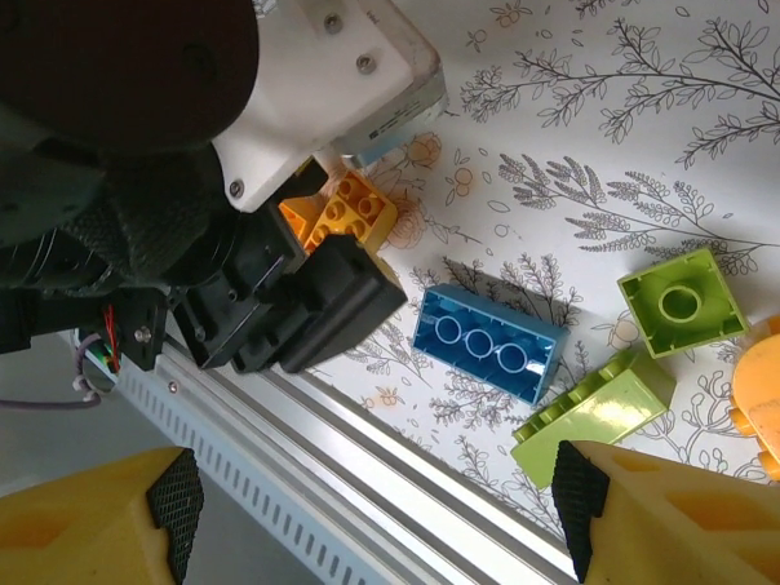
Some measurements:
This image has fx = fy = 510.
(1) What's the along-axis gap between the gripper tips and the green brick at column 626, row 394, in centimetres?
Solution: 7.8 cm
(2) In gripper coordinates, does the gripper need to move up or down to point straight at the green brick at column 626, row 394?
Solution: down
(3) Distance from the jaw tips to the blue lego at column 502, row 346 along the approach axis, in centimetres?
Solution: 11.6 cm
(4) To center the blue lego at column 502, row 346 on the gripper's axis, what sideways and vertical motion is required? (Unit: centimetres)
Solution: right 5.8 cm and down 5.0 cm
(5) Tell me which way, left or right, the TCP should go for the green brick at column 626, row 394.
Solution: right
